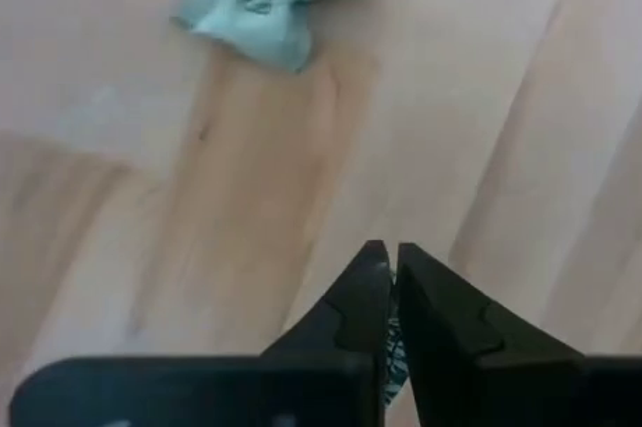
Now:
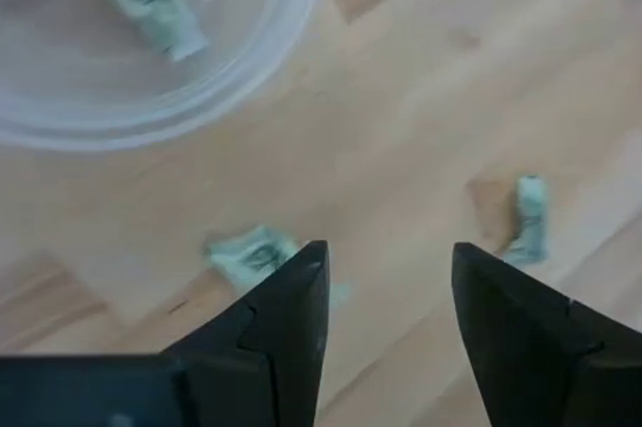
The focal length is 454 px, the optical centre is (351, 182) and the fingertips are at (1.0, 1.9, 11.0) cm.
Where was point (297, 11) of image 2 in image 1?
out of view
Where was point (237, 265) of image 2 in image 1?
[232, 16]
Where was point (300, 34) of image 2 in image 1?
out of view
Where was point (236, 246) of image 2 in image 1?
out of view
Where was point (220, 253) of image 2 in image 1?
[201, 18]
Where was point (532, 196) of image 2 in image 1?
out of view
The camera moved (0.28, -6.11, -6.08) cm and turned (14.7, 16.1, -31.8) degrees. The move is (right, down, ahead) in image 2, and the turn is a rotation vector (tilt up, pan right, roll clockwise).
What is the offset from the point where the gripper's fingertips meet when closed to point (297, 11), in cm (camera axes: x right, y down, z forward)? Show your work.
Match in image 1: out of view, so can't triangulate
Depth by eye ~ 11.3 cm
Right of the camera = (x - centre x) * depth / focal length = (297 - 351) * 11.3 / 454 = -1.3 cm
Down from the camera = (y - centre y) * depth / focal length = (11 - 182) * 11.3 / 454 = -4.3 cm
From the fingertips = (right, down, depth) - fingertips = (-1.3, -4.3, 11.3) - (1.0, 1.9, 11.0) = (-2.3, -6.2, 0.3) cm
Between the fingers? no
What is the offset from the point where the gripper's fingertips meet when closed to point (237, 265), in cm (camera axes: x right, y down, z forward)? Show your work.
Match in image 1: (232, 16)
Lens distortion: small
With the camera's turn undone = (232, 16) rotated by (-14.7, -16.1, 31.8) degrees = (184, 54)
Shift in y = 54 - 265 = -211 px
Pixels from centre = 54 - 182 = -128 px
Depth = (focal length * move down - pixels from centre * move ahead) / shift = (454 * (-6.11) - (-128) * (-6.08)) / (-211) = (-2773.94 - 778.24) / (-211) = -3552.18 / (-211) = 16.8 cm
Right of the camera = (x - centre x) * depth / focal length = (237 - 351) * 16.8 / 454 = -4.2 cm
Down from the camera = (y - centre y) * depth / focal length = (265 - 182) * 16.8 / 454 = 3.1 cm
From the fingertips = (right, down, depth) - fingertips = (-4.2, 3.1, 16.8) - (1.0, 1.9, 11.0) = (-5.2, 1.2, 5.8) cm
Between the fingers? no
